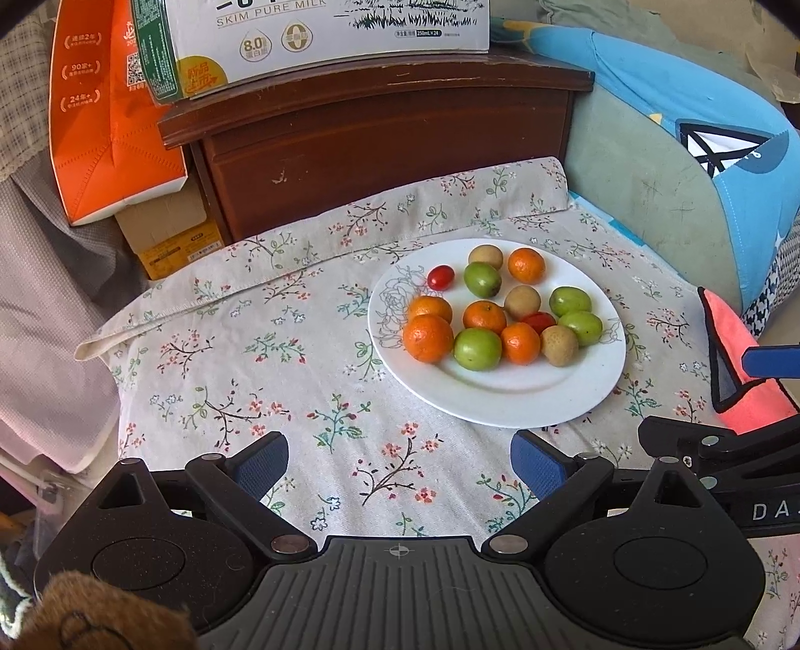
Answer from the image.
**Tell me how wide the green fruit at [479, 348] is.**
3.2 cm

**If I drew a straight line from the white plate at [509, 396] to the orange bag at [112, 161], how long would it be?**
46.3 cm

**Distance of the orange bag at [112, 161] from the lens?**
28.5 cm

